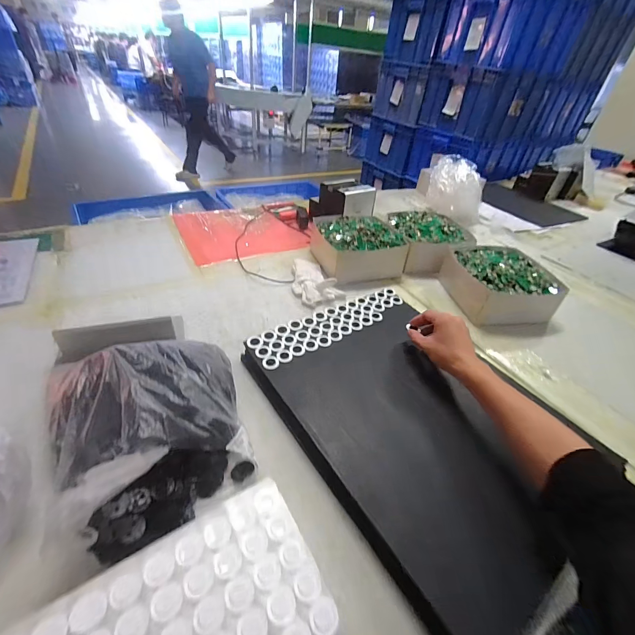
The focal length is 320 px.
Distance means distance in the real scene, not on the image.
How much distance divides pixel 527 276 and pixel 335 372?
0.515m

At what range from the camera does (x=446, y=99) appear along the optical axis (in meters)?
1.648

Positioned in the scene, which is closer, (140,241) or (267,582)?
(267,582)

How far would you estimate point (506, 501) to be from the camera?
0.402 metres

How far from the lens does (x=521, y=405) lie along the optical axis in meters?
0.405

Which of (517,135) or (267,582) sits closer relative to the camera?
(267,582)

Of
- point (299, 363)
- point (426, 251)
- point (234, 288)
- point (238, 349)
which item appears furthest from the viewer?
point (426, 251)

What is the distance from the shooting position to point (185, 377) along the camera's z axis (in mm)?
439

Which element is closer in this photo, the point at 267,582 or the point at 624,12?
the point at 267,582

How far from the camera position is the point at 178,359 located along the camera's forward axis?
0.460 metres

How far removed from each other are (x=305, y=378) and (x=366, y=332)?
0.166 metres

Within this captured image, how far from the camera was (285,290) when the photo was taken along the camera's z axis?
0.765m

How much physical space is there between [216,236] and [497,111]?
1535 millimetres

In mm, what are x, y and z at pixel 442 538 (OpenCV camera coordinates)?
(143, 254, 371)

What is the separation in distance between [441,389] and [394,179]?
1.882 m

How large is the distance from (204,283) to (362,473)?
1.795 ft

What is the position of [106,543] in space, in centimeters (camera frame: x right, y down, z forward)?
(-22.3, 23.9, 34.2)

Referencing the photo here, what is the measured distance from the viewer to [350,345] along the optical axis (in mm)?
588

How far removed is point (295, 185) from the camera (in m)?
1.716

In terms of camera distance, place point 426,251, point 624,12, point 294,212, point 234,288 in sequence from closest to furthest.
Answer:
point 234,288, point 426,251, point 294,212, point 624,12

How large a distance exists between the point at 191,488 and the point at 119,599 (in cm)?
11.7

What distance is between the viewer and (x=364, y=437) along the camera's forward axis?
45.2cm

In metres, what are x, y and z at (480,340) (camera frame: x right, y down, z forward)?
(0.360, 0.052, 0.715)
